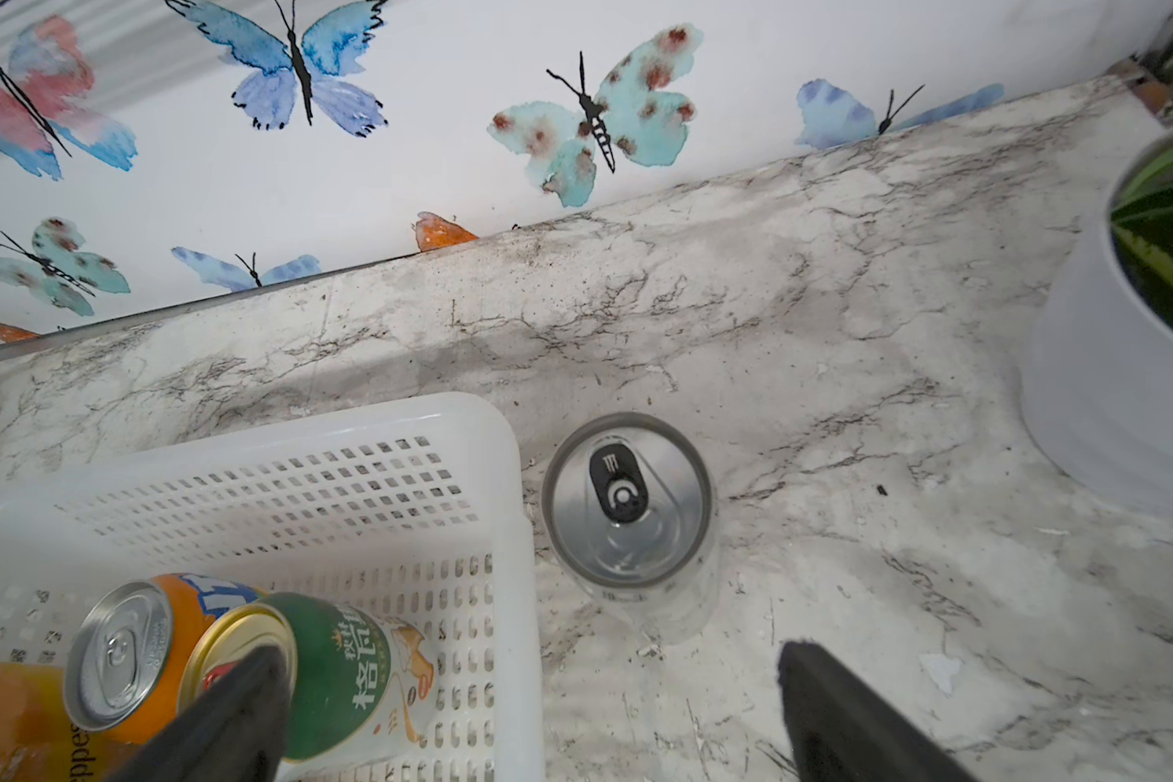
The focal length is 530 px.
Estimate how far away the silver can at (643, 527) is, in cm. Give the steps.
Physical size ~ 4.9 cm
Edge pixels: (548, 533), (712, 523)
Apparent size = sqrt((712 - 548)**2 + (533 - 523)**2) = 164 px
Distance from the camera = focal length * physical size / apparent size = 530 * 4.9 / 164 = 15.8 cm
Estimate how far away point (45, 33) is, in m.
0.35
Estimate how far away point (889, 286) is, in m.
0.32
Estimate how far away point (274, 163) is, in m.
0.42
